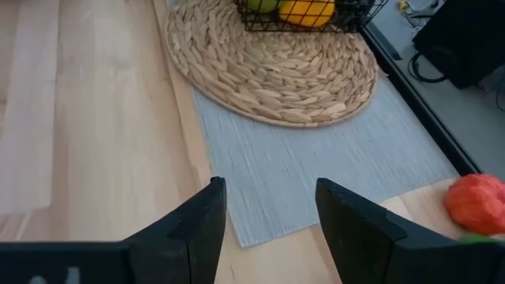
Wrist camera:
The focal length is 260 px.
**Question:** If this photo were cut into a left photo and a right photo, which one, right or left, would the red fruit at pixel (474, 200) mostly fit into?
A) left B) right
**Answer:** B

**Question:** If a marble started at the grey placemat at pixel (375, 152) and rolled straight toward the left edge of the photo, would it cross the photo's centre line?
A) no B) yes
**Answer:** B

